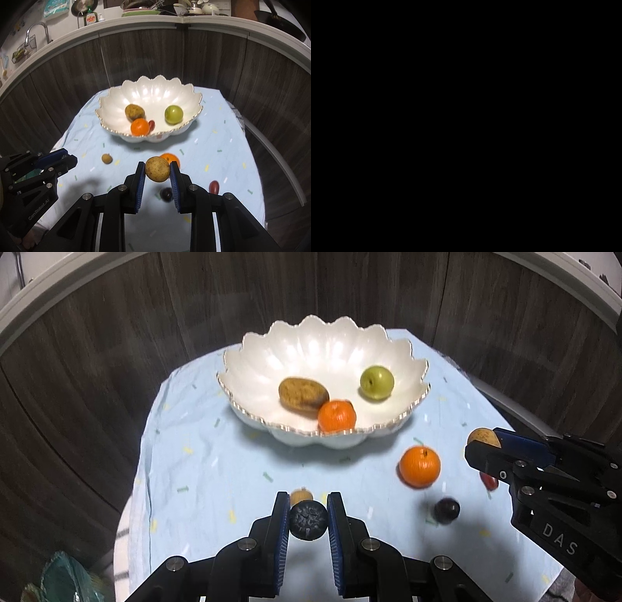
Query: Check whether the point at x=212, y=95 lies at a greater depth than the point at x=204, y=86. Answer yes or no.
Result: no
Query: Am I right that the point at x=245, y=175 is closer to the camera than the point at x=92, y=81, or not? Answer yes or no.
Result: yes
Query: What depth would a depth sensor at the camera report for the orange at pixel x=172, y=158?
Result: 0.212 metres
